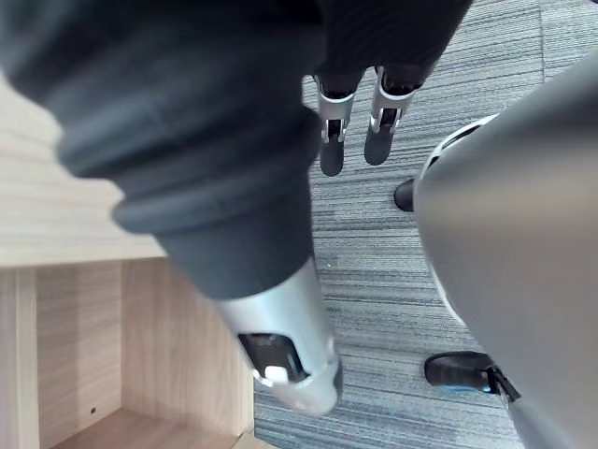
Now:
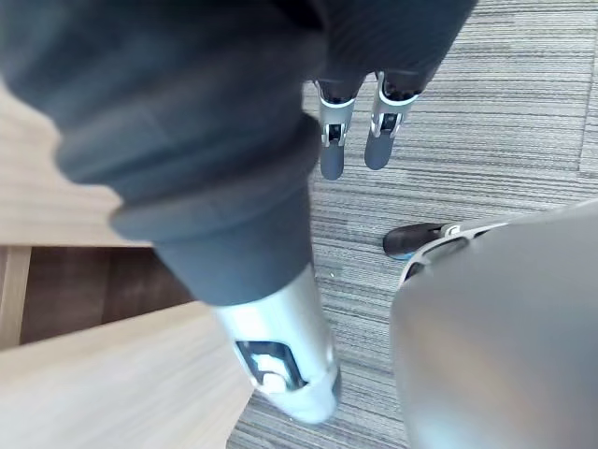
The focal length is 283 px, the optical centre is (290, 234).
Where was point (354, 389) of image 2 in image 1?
[367, 371]
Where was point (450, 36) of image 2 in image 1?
on the gripper
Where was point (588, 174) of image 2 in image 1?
hidden
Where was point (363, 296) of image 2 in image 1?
[362, 280]
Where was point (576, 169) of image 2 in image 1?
hidden
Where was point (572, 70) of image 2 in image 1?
[521, 28]
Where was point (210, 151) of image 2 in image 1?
on the gripper
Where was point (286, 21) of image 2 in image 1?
on the gripper
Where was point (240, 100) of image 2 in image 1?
on the gripper
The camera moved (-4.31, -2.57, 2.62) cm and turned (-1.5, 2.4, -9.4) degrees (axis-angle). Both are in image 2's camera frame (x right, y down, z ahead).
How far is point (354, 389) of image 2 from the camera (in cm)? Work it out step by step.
In image 1: (367, 371)
Lens distortion: small
Corrected for the turn = (367, 371) rotated by (1.5, -2.4, 9.4) degrees = (331, 370)
Disparity in x = 331 - 354 = -23 px
Pixels from centre = 331 - 290 = 41 px
Depth = (focal length * move right - pixels from centre * move ahead) / disparity = (283 * (-4.31) - 41 * 2.62) / (-23) = (-1219.73 - 107.42) / (-23) = -1327.15 / (-23) = 57.7 cm
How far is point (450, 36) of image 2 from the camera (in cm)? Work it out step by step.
In image 1: it moves with the camera, so can't triangulate
Depth: about 8.1 cm
